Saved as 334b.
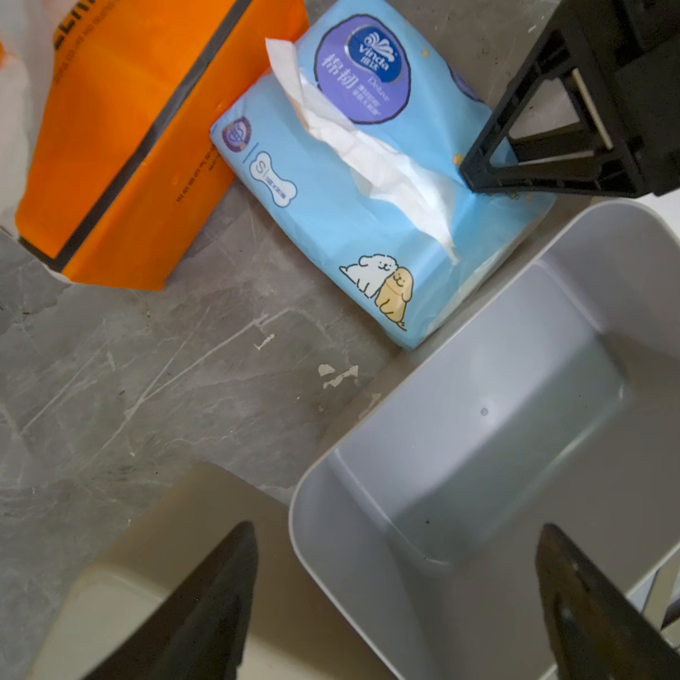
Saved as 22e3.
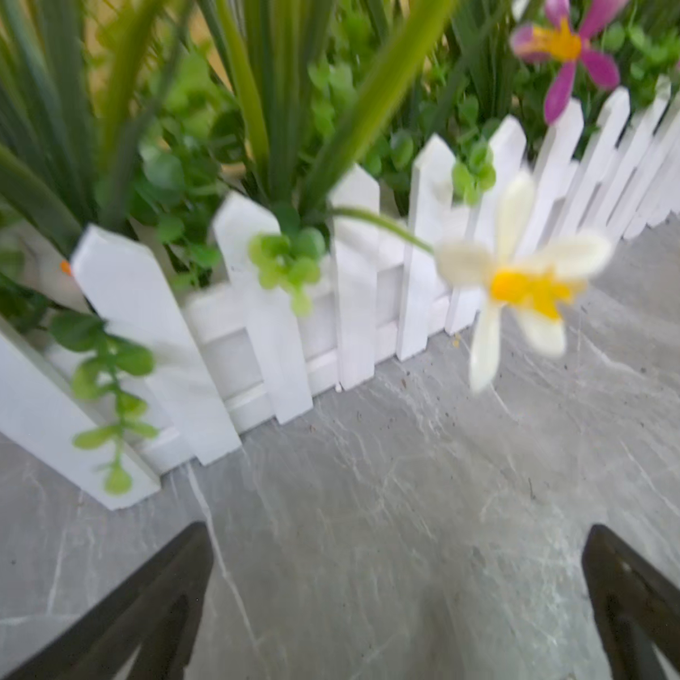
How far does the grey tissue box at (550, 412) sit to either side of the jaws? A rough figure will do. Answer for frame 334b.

10 cm to the right

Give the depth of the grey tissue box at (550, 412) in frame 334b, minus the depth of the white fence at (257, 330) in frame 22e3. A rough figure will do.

9 cm

